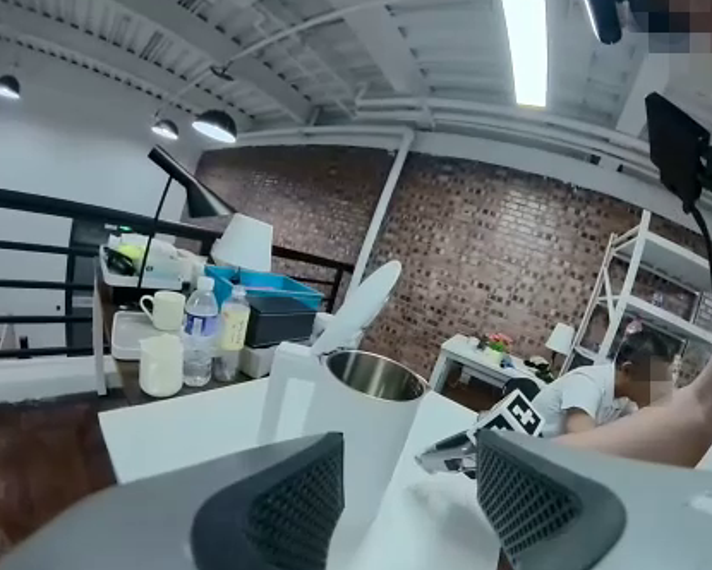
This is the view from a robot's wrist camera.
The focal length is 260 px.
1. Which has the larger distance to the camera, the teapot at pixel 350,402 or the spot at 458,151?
the spot at 458,151
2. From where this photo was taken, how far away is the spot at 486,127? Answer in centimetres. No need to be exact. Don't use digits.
one hundred ninety-nine centimetres
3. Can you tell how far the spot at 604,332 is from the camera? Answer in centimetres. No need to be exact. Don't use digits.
one hundred fifty-nine centimetres
